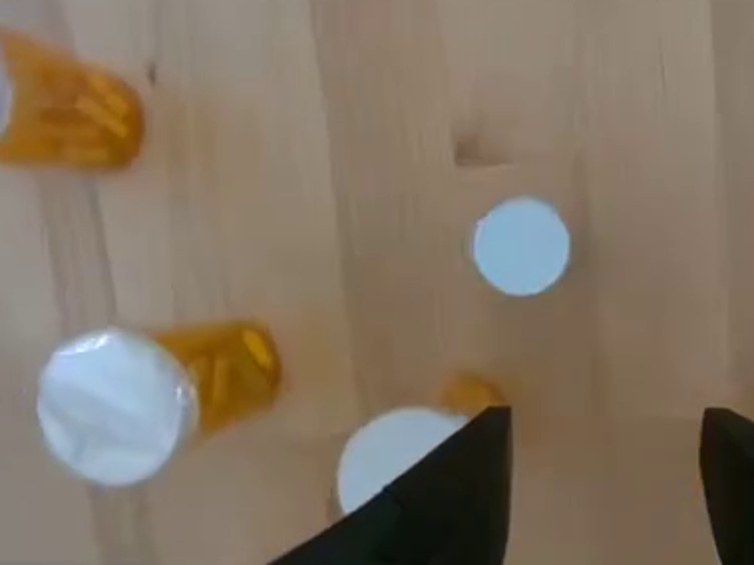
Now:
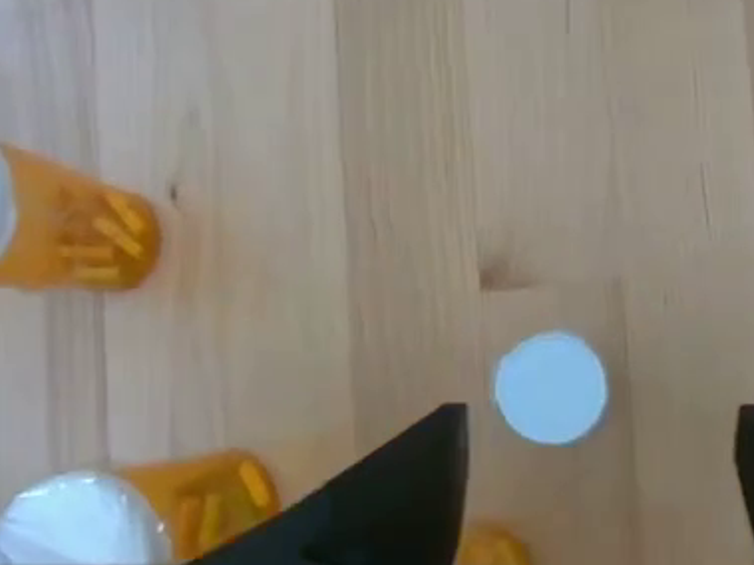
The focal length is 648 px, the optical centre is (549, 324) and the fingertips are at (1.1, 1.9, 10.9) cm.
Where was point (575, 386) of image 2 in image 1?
[542, 244]
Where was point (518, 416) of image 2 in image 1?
[492, 272]
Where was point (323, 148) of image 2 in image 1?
[296, 28]
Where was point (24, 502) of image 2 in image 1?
[64, 358]
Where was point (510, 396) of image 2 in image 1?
[485, 255]
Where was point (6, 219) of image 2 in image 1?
[3, 100]
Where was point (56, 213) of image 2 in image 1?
[45, 95]
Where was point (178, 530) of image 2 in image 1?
[197, 380]
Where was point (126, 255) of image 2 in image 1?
[113, 136]
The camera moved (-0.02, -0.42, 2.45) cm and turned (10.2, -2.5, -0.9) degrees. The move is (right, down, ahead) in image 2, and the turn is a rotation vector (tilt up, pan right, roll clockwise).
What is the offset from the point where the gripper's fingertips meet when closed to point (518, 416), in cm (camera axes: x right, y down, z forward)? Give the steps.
Same point in image 1: (492, 272)
Lens distortion: small
Without the rotation = (492, 272) rotated by (-10.2, 2.5, 0.9) degrees = (520, 387)
Shift in y = 387 − 416 = -29 px
Pixels from centre = 387 − 324 = 63 px
Depth = (focal length × move down − pixels from centre × move ahead) ÷ shift = (648 × (-0.42) − 63 × 2.45) ÷ (-29) = (-272.16 − 154.35) ÷ (-29) = -426.51 ÷ (-29) = 14.7 cm
Right of the camera = (x − centre x) × depth ÷ focal length = (518 − 549) × 14.7 ÷ 648 = -0.7 cm
Down from the camera = (y − centre y) × depth ÷ focal length = (416 − 324) × 14.7 ÷ 648 = 2.1 cm
From the fingertips = (right, down, depth) − fingertips = (-0.7, 2.1, 14.7) − (1.1, 1.9, 10.9) = (-1.8, 0.2, 3.8) cm
Between the fingers? no
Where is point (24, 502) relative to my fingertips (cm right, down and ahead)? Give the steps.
Same point in image 1: (64, 358)
Lens distortion: small
Without the rotation = (64, 358) rotated by (-10.2, 2.5, 0.9) degrees = (94, 466)
Shift in x = 94 − 24 = 70 px
Pixels from centre = 94 − 549 = -455 px
Depth = (focal length × move right − pixels from centre × move ahead) ÷ shift = (648 × (-0.02) − (-455) × 2.45) ÷ 70 = (-12.96 − (-1114.75)) ÷ 70 = 1101.79 ÷ 70 = 15.7 cm
Right of the camera ≈ -12.9 cm
Down from the camera ≈ 4.4 cm
From the fingertips = (right, down, depth) − fingertips = (-12.9, 4.4, 15.7) − (1.1, 1.9, 10.9) = (-14.0, 2.5, 4.8) cm
Between the fingers? no
